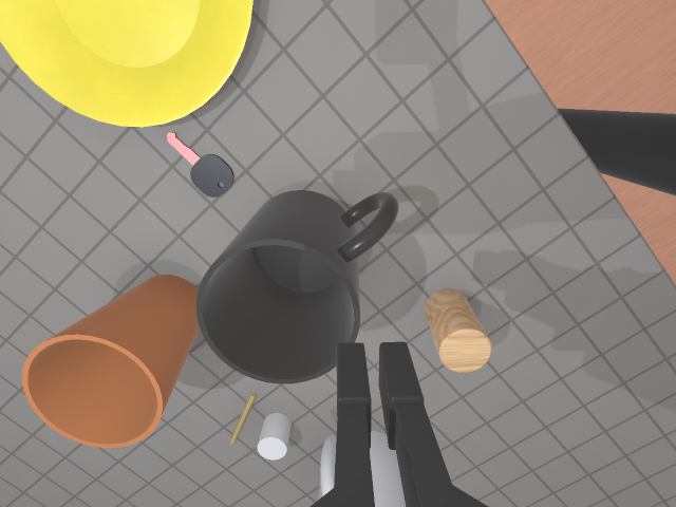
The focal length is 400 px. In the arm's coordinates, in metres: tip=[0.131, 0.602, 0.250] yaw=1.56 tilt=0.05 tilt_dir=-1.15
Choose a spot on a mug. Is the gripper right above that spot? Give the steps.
Mug: at (290, 289)
Spot straight below the gripper: (361, 216)
Gap right in the image: about -0.053 m
Gap up in the image: about -0.056 m
Image right, in the arm's axes = (cos(yaw), sin(yaw)) = (cos(1.56), sin(1.56)) = (0.011, 1.000)
Image up, in the arm's axes = (-sin(yaw), cos(yaw)) = (-1.000, 0.011)
Move = gap right * image right + gap up * image up = -0.053 * (0.011, 1.000) + (-0.056) * (-1.000, 0.011) = (0.055, -0.054) m
New position = tip + move = (0.131, 0.602) + (0.055, -0.054) = (0.186, 0.548) m
Distance to move = sqrt(0.055^2 + (-0.054)^2) = 0.077 m
Lined up (within 0.02 m)? 0.077 >= 0.02, so no
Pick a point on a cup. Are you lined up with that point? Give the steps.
Cup: at (104, 377)
Spot straight below the gripper: (361, 216)
Gap right in the image: about -0.172 m
Gap up in the image: about -0.092 m
Image right, in the arm's axes = (cos(yaw), sin(yaw)) = (cos(1.56), sin(1.56)) = (0.011, 1.000)
Image up, in the arm's axes = (-sin(yaw), cos(yaw)) = (-1.000, 0.011)
Move = gap right * image right + gap up * image up = -0.172 * (0.011, 1.000) + (-0.092) * (-1.000, 0.011) = (0.090, -0.173) m
New position = tip + move = (0.131, 0.602) + (0.090, -0.173) = (0.221, 0.429) m
Distance to move = sqrt(0.090^2 + (-0.173)^2) = 0.195 m
Lined up (within 0.02 m)? 0.195 >= 0.02, so no
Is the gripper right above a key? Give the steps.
Key: at (205, 169)
Spot straight below the gripper: (361, 216)
Gap right in the image: about -0.106 m
Gap up in the image: about 0.036 m
Image right, in the arm's axes = (cos(yaw), sin(yaw)) = (cos(1.56), sin(1.56)) = (0.011, 1.000)
Image up, in the arm's axes = (-sin(yaw), cos(yaw)) = (-1.000, 0.011)
Move = gap right * image right + gap up * image up = -0.106 * (0.011, 1.000) + 0.036 * (-1.000, 0.011) = (-0.037, -0.106) m
New position = tip + move = (0.131, 0.602) + (-0.037, -0.106) = (0.094, 0.496) m
Distance to move = sqrt((-0.037)^2 + (-0.106)^2) = 0.112 m
Lined up (within 0.02 m)? 0.112 >= 0.02, so no
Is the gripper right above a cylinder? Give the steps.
Cylinder: at (456, 332)
Spot straight below the gripper: (361, 216)
Gap right in the image: about 0.059 m
Gap up in the image: about -0.057 m
Image right, in the arm's axes = (cos(yaw), sin(yaw)) = (cos(1.56), sin(1.56)) = (0.011, 1.000)
Image up, in the arm's axes = (-sin(yaw), cos(yaw)) = (-1.000, 0.011)
Move = gap right * image right + gap up * image up = 0.059 * (0.011, 1.000) + (-0.057) * (-1.000, 0.011) = (0.058, 0.058) m
New position = tip + move = (0.131, 0.602) + (0.058, 0.058) = (0.189, 0.660) m
Distance to move = sqrt(0.058^2 + 0.058^2) = 0.082 m
Lined up (within 0.02 m)? 0.082 >= 0.02, so no
